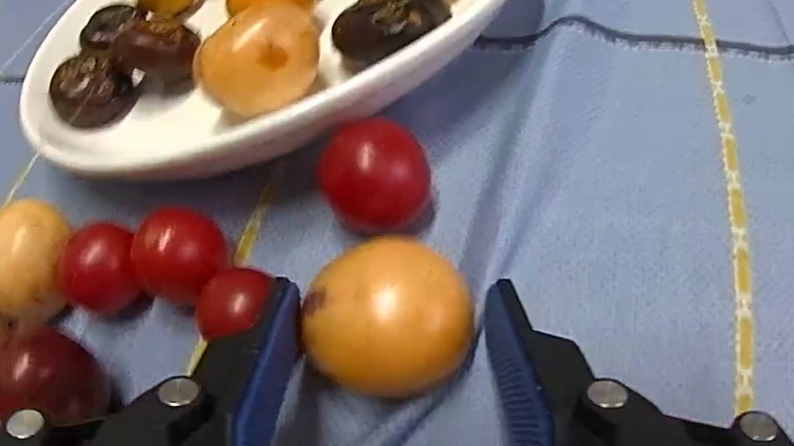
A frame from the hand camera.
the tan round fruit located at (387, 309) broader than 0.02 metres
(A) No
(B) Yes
(B) Yes
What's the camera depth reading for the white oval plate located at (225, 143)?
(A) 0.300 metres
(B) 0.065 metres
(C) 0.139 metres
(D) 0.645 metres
(C) 0.139 metres
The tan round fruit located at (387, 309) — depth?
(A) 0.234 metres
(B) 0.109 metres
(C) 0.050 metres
(B) 0.109 metres
